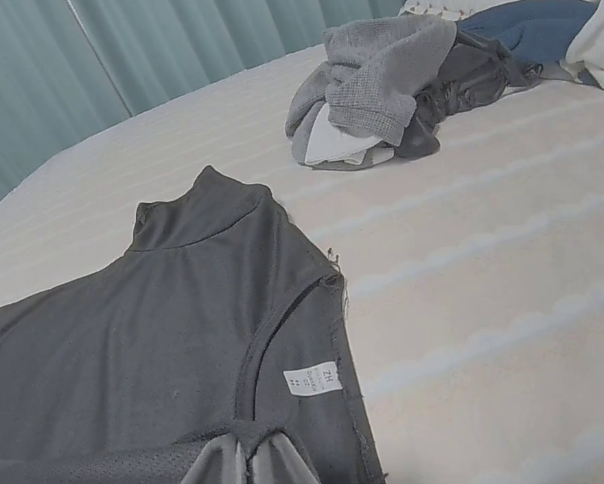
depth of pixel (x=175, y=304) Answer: About 11.5 in.
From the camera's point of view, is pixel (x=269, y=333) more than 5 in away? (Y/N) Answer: Y.
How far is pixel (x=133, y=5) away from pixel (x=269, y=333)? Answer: About 64.2 in.
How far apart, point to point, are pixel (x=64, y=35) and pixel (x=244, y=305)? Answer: About 69.5 in.
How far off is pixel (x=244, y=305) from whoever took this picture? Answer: About 10.5 in.
